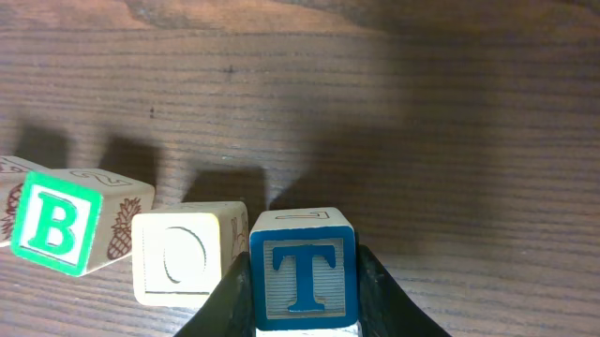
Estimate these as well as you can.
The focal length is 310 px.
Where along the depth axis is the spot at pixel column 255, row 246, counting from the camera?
8.5cm
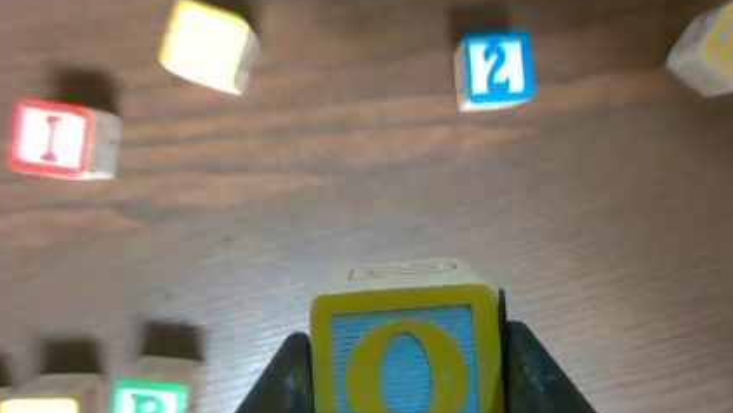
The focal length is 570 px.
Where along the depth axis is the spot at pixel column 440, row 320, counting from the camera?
8.6cm
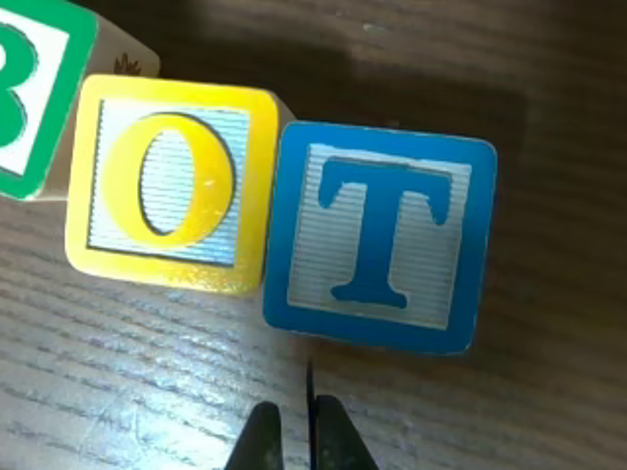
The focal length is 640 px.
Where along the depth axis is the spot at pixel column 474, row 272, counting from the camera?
8.8cm
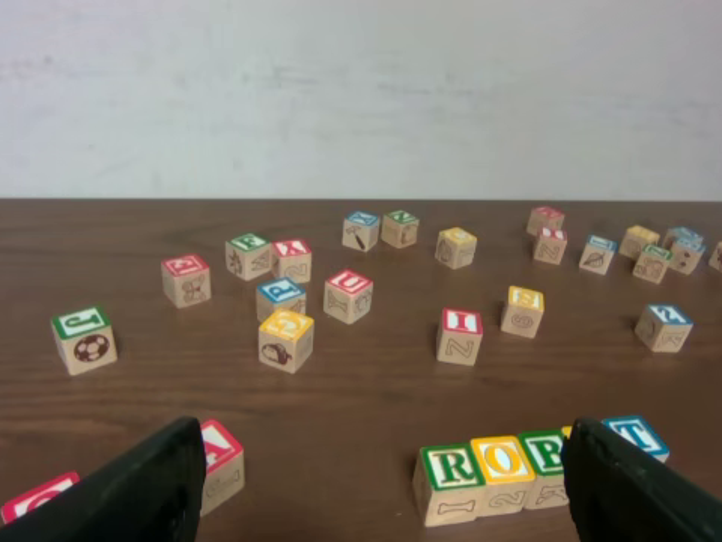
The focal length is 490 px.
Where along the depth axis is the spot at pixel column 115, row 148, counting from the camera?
55.3cm
